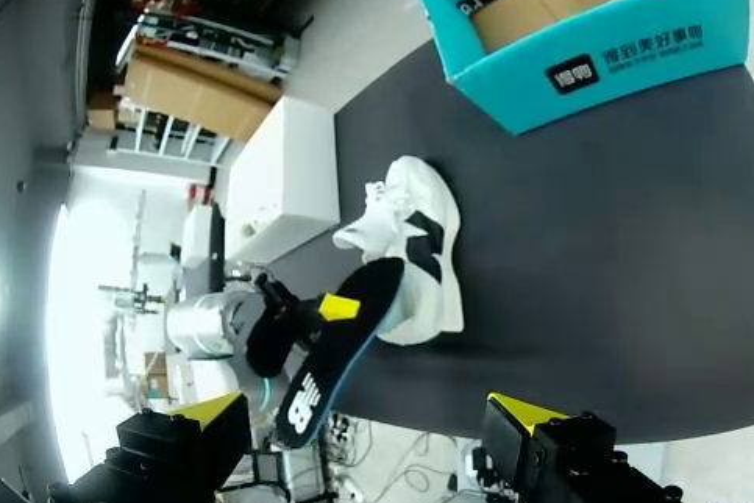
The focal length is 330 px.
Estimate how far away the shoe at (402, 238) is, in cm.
48.9
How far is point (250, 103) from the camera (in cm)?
301.9
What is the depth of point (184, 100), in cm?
278.7
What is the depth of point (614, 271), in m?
0.298
